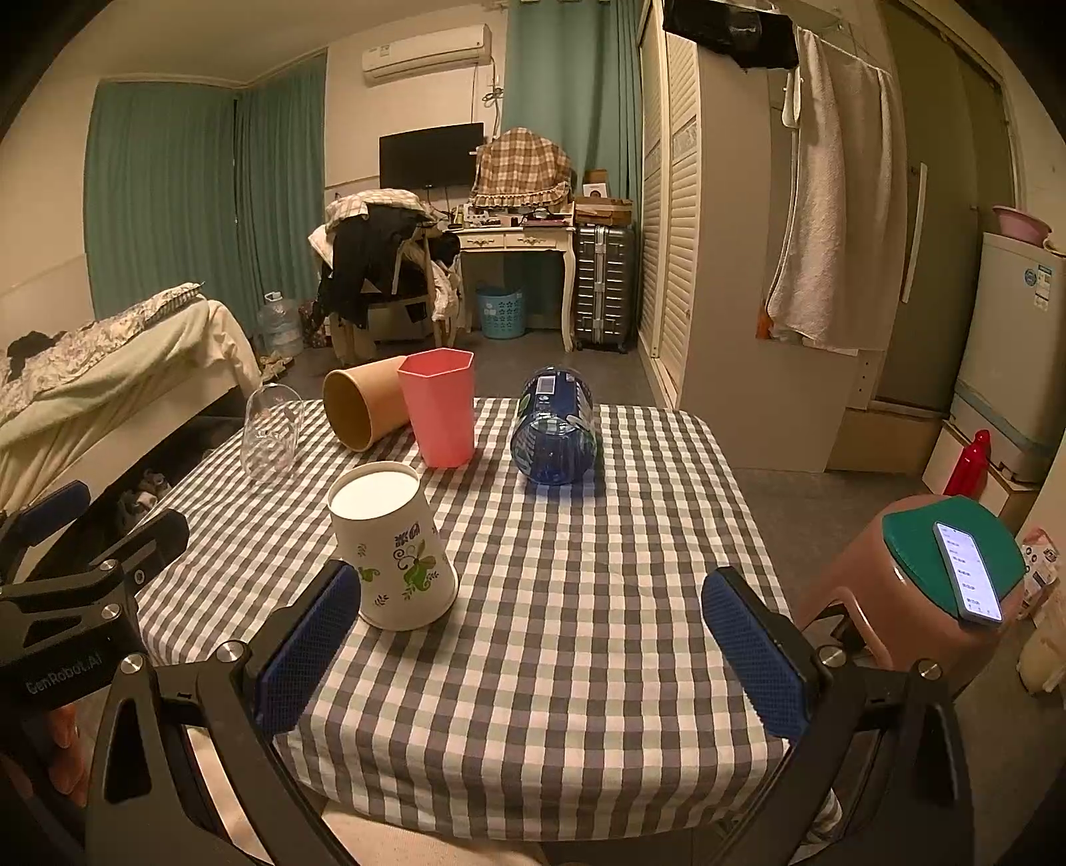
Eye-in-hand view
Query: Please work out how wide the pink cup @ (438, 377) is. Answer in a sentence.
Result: Measured across, the pink cup @ (438, 377) comes to 5.5 cm.
